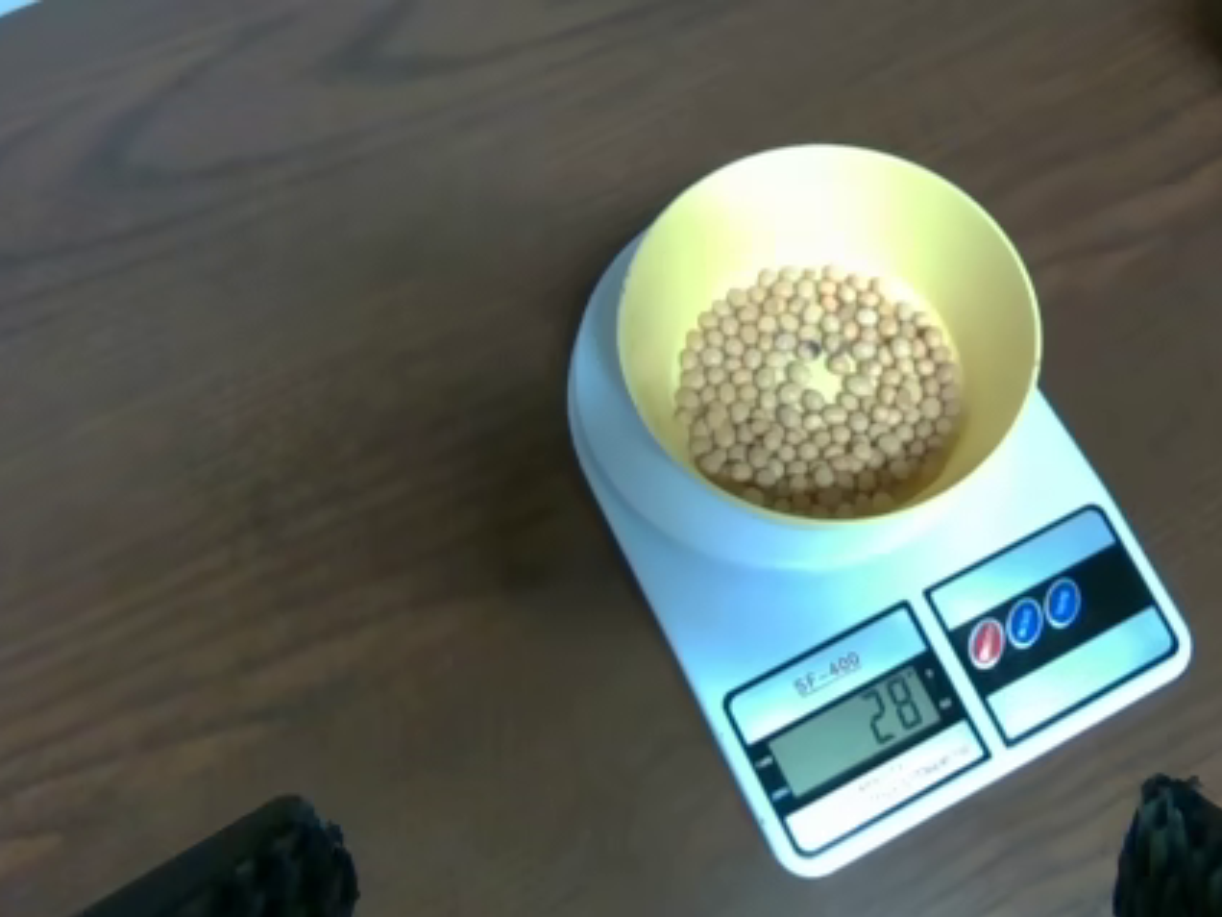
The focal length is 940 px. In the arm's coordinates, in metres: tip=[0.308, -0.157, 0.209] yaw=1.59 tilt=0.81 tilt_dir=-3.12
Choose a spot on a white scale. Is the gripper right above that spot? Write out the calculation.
White scale: pixel (897, 664)
Going straight down, the gripper lands at: (730, 864)
Gap right in the image ≈ 0.052 m
Gap up in the image ≈ 0.060 m
Image right, in the arm's axes = (cos(yaw), sin(yaw)) = (cos(1.59), sin(1.59)) = (-0.019, 1.000)
Image up, in the arm's axes = (-sin(yaw), cos(yaw)) = (-1.000, -0.019)
Move = gap right × image right + gap up × image up = 0.052 × (-0.019, 1.000) + 0.060 × (-1.000, -0.019) = (-0.061, 0.051) m
Goal = tip + move = (0.308, -0.157) + (-0.061, 0.051) = (0.247, -0.106) m
Distance to move = √((-0.061)² + 0.051²) = 0.080 m
Lined up (within 0.02 m)? 0.080 ≥ 0.02, so no
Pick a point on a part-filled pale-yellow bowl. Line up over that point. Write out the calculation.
Part-filled pale-yellow bowl: pixel (817, 203)
Going straight down, the gripper lands at: (730, 864)
Gap right in the image ≈ 0.026 m
Gap up in the image ≈ 0.195 m
Image right, in the arm's axes = (cos(yaw), sin(yaw)) = (cos(1.59), sin(1.59)) = (-0.019, 1.000)
Image up, in the arm's axes = (-sin(yaw), cos(yaw)) = (-1.000, -0.019)
Move = gap right × image right + gap up × image up = 0.026 × (-0.019, 1.000) + 0.195 × (-1.000, -0.019) = (-0.195, 0.022) m
Goal = tip + move = (0.308, -0.157) + (-0.195, 0.022) = (0.113, -0.135) m
Distance to move = √((-0.195)² + 0.022²) = 0.196 m
Lined up before the move (within 0.02 m)? 0.196 ≥ 0.02, so no
